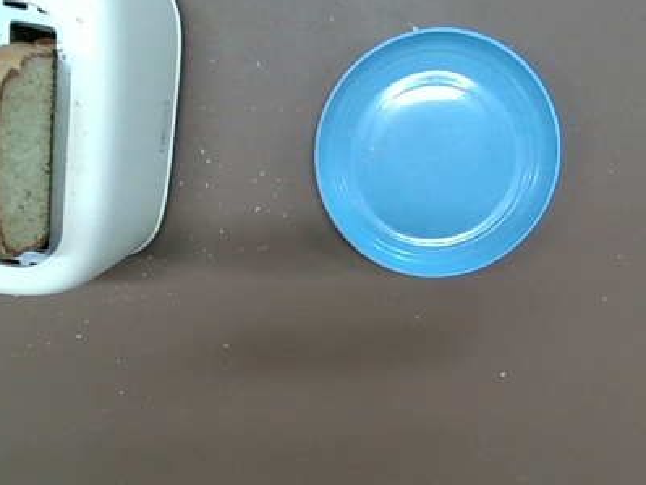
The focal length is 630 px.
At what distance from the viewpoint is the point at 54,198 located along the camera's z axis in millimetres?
387

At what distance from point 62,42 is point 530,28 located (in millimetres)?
351

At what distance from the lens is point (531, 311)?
1.833 ft

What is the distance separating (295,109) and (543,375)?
33.0 centimetres

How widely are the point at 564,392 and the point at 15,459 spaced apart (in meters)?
0.526

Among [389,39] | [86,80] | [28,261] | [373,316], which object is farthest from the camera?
[373,316]

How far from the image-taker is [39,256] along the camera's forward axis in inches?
15.35

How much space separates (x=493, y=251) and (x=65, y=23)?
0.354 m

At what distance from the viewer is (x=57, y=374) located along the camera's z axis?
1.893 feet

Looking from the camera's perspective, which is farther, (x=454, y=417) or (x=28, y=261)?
(x=454, y=417)

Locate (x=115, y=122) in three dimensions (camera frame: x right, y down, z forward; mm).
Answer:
(-123, -71, 386)

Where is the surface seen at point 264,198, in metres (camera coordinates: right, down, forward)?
(-0.049, -0.037, 0.542)

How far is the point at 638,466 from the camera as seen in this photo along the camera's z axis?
58.9cm

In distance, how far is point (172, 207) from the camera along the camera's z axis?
0.545 m

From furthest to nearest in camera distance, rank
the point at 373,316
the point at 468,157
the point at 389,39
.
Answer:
the point at 373,316, the point at 468,157, the point at 389,39

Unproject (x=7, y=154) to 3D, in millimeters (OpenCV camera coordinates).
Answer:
(-155, -43, 320)

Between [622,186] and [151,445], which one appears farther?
[151,445]

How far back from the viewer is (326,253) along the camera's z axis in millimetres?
551

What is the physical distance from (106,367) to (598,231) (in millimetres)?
459

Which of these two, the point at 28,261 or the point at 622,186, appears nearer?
the point at 28,261

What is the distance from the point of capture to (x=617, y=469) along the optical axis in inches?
23.22

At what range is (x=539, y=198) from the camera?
514 millimetres

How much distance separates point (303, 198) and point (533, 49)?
0.737 feet
